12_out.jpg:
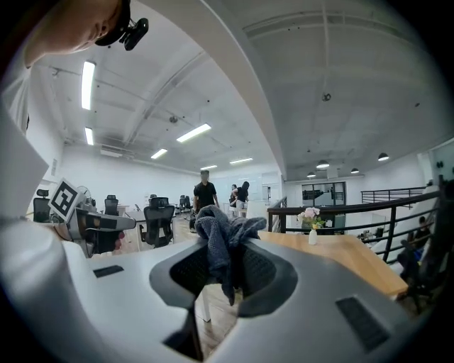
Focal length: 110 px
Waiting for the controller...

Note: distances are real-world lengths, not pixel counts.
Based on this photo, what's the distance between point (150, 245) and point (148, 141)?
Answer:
approximately 4.47 metres
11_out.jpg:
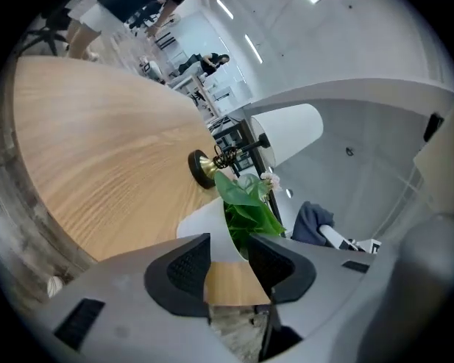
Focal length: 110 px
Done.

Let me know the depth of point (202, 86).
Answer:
approximately 1.61 metres
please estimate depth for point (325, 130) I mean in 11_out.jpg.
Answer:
approximately 2.43 metres
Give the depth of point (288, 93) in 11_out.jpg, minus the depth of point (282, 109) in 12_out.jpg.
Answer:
-0.94 metres
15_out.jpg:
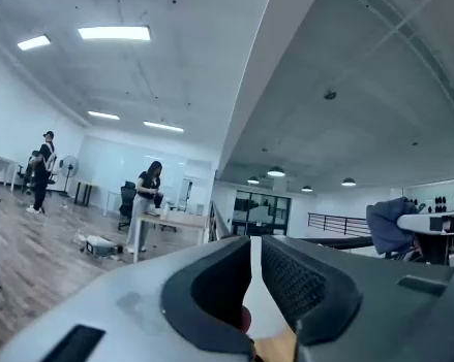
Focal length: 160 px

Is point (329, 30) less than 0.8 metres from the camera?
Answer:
no
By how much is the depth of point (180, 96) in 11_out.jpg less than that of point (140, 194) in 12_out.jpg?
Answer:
3.78 metres
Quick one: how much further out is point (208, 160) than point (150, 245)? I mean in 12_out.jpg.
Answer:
approximately 5.37 metres
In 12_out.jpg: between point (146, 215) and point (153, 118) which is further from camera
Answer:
point (153, 118)
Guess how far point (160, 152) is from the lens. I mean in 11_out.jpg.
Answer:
approximately 0.20 metres
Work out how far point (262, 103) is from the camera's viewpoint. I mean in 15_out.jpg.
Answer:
approximately 3.23 metres
